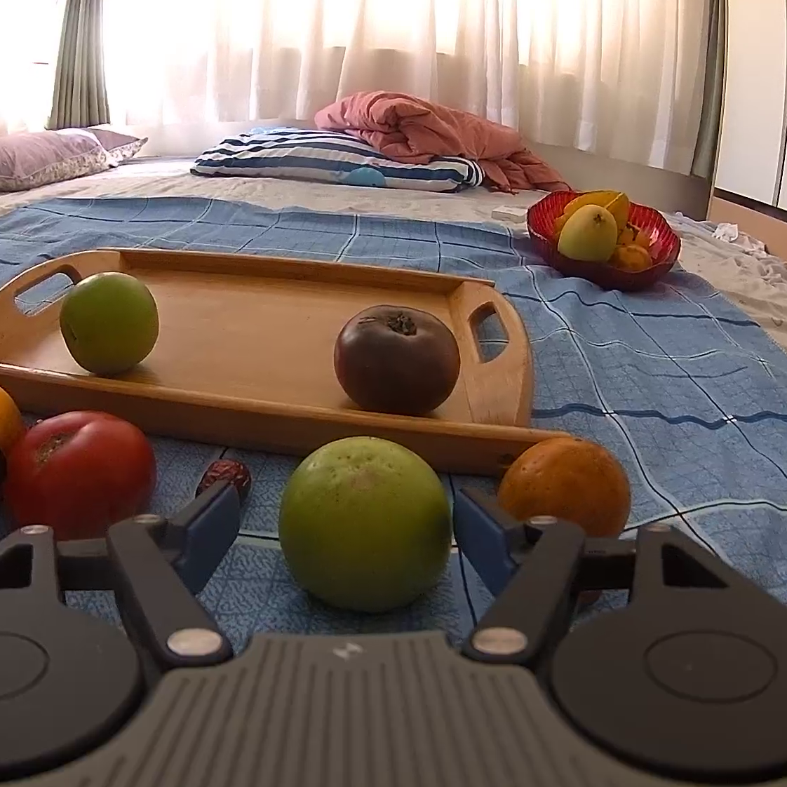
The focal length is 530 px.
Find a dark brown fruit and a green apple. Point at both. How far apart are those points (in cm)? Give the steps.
Dark brown fruit: pixel (396, 360), depth ≈ 24.8 cm
Green apple: pixel (109, 321), depth ≈ 26.0 cm
Gap across the image ≈ 15.2 cm
Depth gap = 26.0 - 24.8 = 1.2 cm
Total distance = sqrt(gap across the image^2 + depth gap^2) = sqrt(15.2^2 + 1.2^2) = 15.2 cm
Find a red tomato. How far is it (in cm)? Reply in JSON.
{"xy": [79, 471], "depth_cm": 16.9}
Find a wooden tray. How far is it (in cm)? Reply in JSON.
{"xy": [251, 313], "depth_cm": 38.1}
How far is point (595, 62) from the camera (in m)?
1.410
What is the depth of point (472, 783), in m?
0.035
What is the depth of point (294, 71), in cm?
156.4
